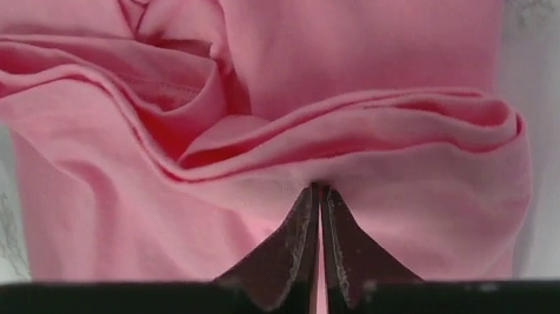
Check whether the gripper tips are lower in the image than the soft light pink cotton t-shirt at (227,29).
yes
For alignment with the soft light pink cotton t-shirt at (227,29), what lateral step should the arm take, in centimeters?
3.2 cm to the left
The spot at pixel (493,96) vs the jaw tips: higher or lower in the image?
higher
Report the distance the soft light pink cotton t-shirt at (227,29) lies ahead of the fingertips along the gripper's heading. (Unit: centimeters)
5.0 cm
